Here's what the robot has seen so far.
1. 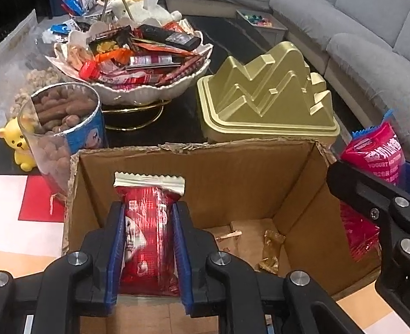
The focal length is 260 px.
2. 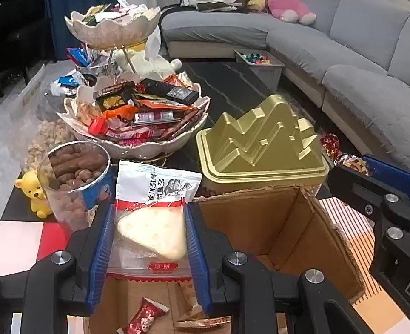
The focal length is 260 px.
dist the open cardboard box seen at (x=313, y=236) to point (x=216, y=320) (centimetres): 14.5
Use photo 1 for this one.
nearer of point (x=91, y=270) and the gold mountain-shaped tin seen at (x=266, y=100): point (x=91, y=270)
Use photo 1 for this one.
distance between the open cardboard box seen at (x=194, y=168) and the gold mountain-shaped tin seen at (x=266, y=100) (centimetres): 14.3
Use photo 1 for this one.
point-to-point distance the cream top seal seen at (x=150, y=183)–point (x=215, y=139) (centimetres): 20.6
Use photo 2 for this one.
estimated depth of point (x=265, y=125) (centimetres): 34.8
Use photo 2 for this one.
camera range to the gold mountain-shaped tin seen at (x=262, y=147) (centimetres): 35.2
